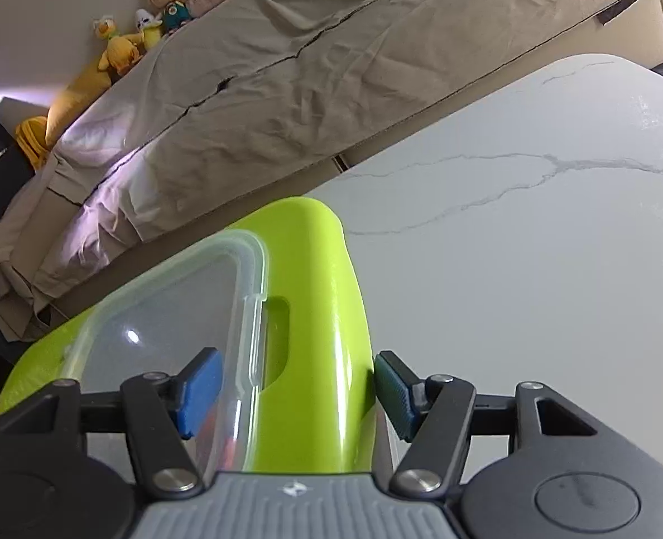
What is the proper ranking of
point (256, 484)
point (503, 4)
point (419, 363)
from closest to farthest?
1. point (256, 484)
2. point (419, 363)
3. point (503, 4)

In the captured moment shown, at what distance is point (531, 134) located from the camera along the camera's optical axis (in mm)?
397

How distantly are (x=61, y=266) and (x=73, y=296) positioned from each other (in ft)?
0.377

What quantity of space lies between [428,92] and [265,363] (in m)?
0.833

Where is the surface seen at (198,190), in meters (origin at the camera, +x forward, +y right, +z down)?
(0.938, -0.314, -0.187)

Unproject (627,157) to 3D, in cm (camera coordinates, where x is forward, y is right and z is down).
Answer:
(30.1, 27.6, -9.9)

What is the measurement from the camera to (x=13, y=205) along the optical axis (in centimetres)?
125.4

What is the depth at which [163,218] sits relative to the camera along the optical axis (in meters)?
0.965

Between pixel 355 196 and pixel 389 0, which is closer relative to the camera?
pixel 355 196

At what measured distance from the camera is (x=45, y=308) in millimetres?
1125

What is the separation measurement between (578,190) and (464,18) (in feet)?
2.058

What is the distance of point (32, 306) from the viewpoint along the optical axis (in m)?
1.149

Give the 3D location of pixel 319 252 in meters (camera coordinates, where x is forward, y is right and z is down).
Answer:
(0.163, -0.005, -0.007)

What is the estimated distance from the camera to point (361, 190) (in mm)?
496

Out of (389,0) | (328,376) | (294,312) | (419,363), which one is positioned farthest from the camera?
(389,0)

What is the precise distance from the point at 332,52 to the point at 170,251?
0.648m

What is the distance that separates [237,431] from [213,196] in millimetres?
890

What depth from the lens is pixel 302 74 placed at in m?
0.916

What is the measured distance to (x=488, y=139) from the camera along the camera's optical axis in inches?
16.99

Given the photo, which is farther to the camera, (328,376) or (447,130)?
(447,130)

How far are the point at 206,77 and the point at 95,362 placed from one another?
4.363 feet

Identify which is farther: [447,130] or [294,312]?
[447,130]

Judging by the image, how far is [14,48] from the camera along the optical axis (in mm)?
1236
